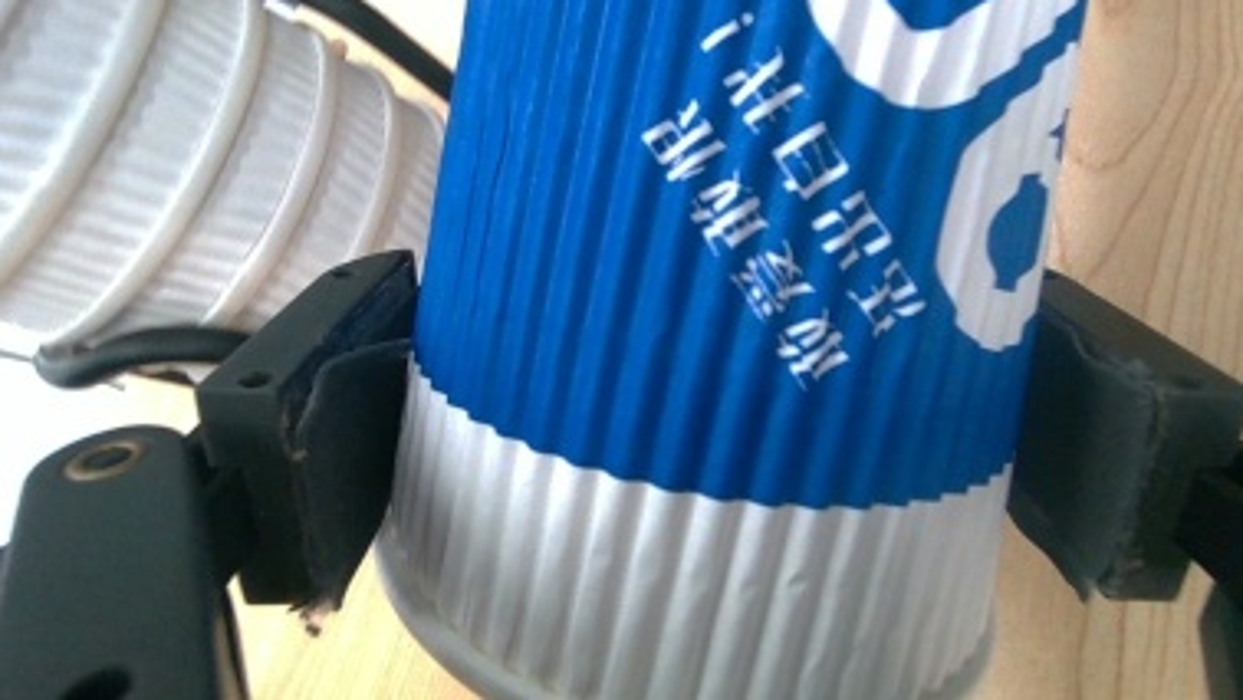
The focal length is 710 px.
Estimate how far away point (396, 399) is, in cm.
7.2
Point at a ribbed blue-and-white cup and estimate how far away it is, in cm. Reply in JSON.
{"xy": [734, 271], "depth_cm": 4.8}
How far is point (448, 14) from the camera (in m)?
0.366
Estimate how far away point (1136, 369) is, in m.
0.060
